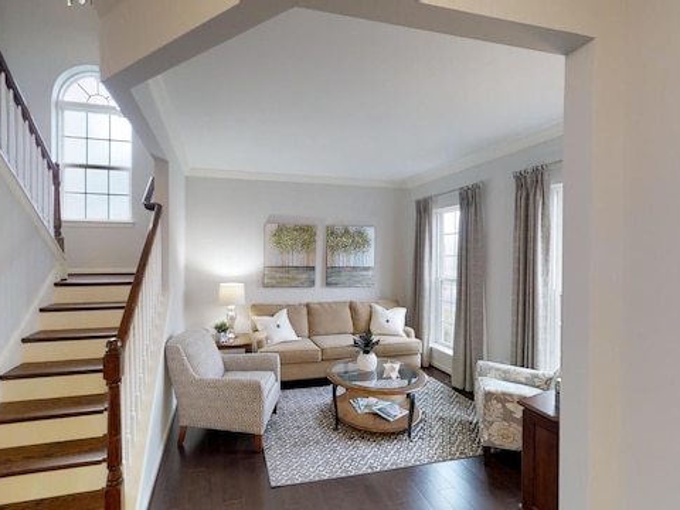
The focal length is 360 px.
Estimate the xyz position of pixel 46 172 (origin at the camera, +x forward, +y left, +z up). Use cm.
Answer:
(290, 259, 73)

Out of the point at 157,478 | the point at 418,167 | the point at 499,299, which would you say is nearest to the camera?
the point at 157,478

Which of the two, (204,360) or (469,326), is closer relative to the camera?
(204,360)

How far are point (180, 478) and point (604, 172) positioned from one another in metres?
2.90

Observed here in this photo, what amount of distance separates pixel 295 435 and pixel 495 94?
3.07m

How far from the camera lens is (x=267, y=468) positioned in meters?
2.56

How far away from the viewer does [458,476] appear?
8.53ft

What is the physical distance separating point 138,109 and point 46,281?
1.85 m

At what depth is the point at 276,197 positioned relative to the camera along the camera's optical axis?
488 cm

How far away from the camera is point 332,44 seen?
6.46ft

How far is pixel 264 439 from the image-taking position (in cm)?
294

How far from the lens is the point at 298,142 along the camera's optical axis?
3596mm

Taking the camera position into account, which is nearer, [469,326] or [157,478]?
[157,478]

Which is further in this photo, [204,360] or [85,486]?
[204,360]

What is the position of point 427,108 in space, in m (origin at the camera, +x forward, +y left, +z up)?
(2.89, -0.66, 1.15)

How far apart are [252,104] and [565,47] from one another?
2.02m

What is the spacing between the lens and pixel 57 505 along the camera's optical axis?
5.61 feet

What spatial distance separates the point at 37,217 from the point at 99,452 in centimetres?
188

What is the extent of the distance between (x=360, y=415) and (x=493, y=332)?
1.75 m

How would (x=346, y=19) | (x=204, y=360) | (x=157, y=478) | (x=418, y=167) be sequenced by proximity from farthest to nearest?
(x=418, y=167) → (x=204, y=360) → (x=157, y=478) → (x=346, y=19)

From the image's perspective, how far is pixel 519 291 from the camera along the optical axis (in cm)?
356

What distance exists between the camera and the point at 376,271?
17.9ft

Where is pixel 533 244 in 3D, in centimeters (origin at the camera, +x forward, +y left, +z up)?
(343, -171, 10)
